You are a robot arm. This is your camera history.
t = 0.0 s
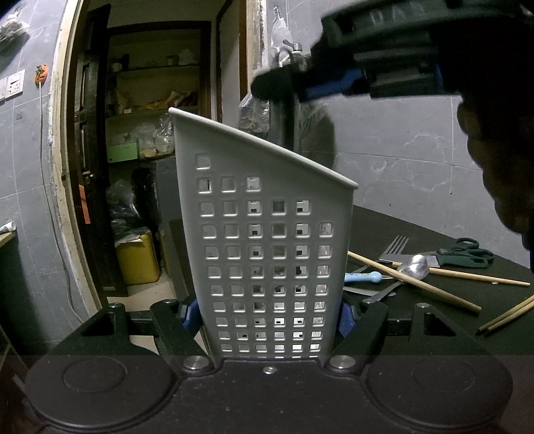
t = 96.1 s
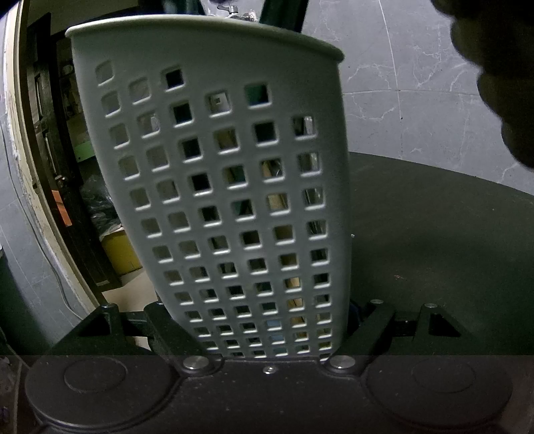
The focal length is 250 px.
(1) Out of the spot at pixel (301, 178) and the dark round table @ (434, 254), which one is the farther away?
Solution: The dark round table @ (434, 254).
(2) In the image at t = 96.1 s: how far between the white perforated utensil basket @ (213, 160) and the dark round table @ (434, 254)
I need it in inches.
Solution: 8.3 inches.
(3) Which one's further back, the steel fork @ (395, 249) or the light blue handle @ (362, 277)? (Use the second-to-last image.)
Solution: The steel fork.
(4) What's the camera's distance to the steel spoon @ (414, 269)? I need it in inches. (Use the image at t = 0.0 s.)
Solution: 10.7 inches.
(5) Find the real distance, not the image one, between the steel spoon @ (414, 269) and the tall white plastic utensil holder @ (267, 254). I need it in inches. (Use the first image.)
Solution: 9.9 inches.
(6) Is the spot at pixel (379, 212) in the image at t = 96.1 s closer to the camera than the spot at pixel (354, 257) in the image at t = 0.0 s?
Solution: Yep.
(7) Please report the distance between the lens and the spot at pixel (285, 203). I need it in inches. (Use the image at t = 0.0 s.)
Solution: 3.5 inches.
